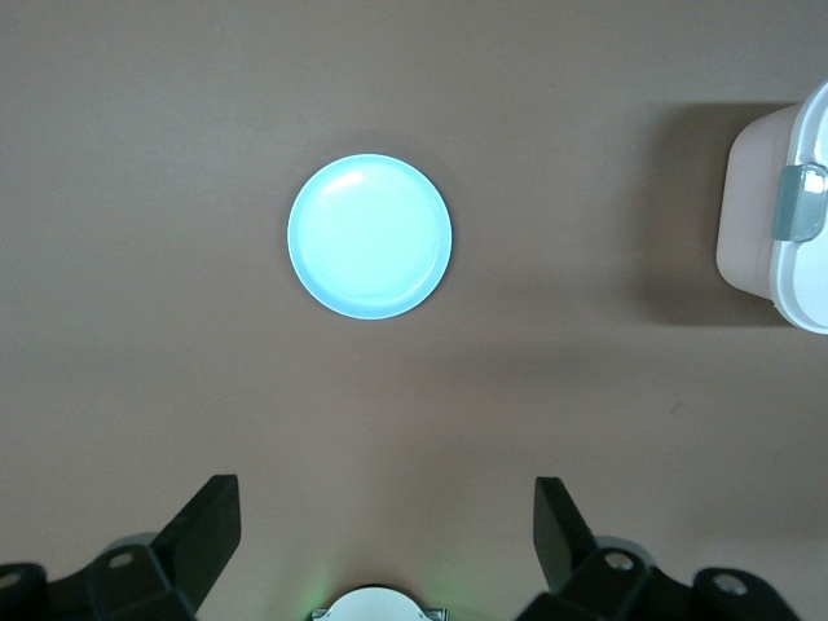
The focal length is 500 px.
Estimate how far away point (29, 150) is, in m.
0.562
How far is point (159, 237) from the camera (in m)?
0.583
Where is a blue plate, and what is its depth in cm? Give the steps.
Pixel: (369, 225)
Endpoints: (369, 154), (369, 318)
Size in the image = 318 - 154 = 164 px
Physical size ≈ 18.6 cm
Depth = focal length · physical size / size in the image = 500 · 18.6 / 164 = 56.7 cm
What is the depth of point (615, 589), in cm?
9.6
